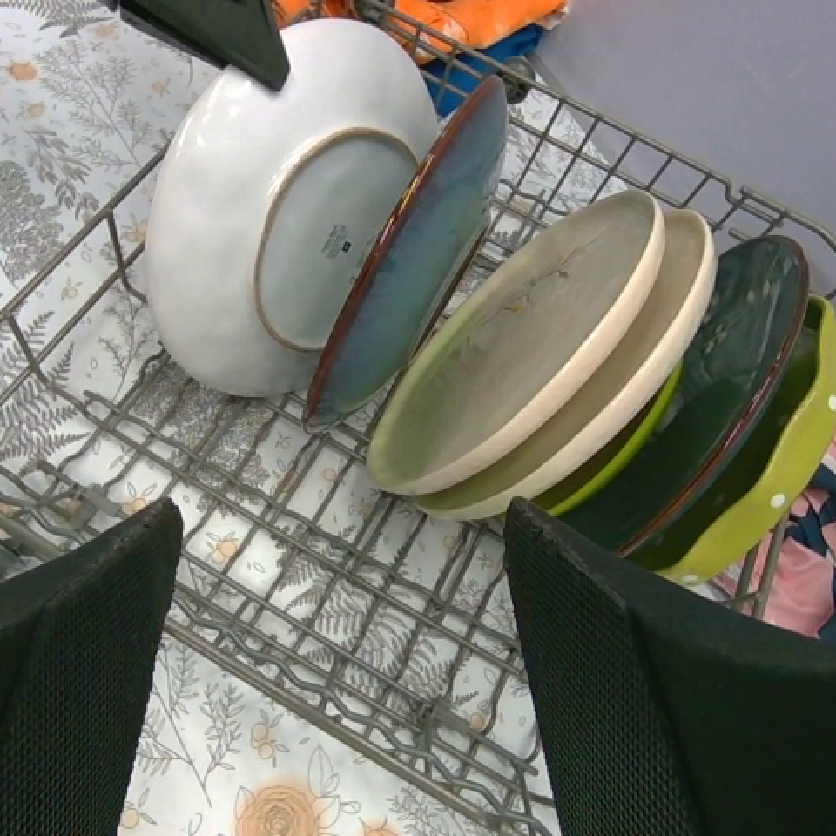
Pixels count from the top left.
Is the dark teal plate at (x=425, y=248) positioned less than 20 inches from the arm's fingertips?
Yes.
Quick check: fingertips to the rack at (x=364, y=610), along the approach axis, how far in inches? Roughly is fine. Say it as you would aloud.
Four inches.
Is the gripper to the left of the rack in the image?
Yes.
